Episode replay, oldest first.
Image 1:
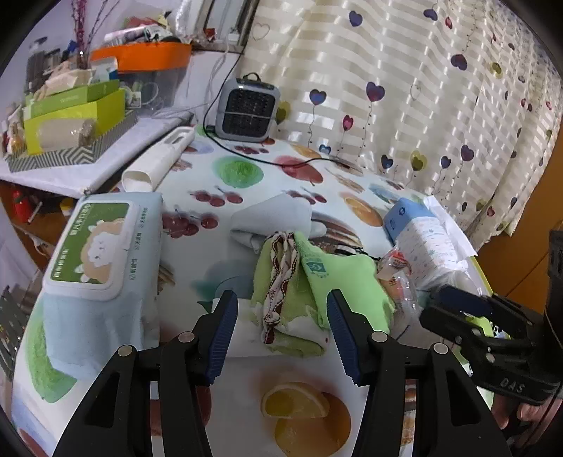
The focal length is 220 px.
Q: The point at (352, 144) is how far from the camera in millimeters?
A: That's 601 millimetres.
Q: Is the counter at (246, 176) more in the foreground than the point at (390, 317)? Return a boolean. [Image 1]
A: false
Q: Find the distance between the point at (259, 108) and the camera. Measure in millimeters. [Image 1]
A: Looks like 370 millimetres.
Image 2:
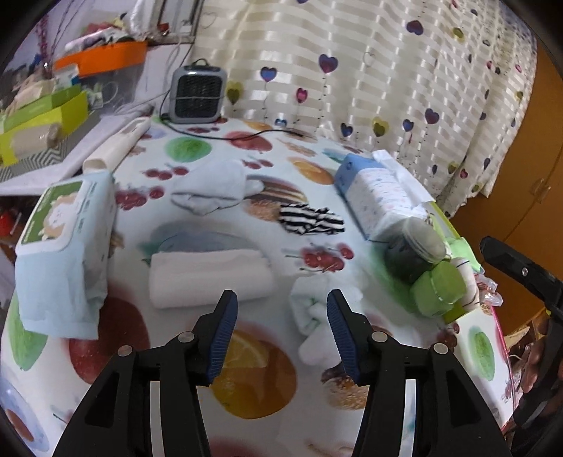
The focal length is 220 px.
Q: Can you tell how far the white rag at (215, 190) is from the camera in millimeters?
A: Roughly 216 millimetres.
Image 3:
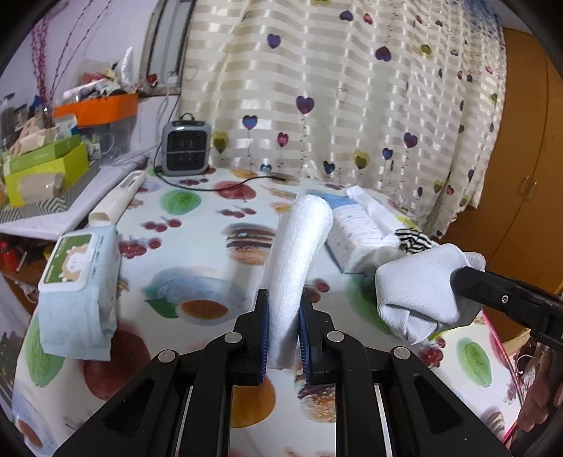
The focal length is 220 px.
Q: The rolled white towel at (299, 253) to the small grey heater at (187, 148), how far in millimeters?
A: It's about 444 millimetres.
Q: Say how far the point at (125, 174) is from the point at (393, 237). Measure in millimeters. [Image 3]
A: The distance is about 640 millimetres.
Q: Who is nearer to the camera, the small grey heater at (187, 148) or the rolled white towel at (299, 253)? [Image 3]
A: The rolled white towel is nearer the lens.
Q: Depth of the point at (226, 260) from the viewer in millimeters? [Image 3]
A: It's roughly 282 millimetres from the lens.
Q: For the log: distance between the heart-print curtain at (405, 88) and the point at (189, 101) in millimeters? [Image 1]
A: Looks like 659 millimetres.
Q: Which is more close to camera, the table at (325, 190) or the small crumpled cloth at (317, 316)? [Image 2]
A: The small crumpled cloth, I think.
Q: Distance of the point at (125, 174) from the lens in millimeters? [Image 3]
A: I'd estimate 462 millimetres.
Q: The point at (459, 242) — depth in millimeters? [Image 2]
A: Depth: 299 millimetres.
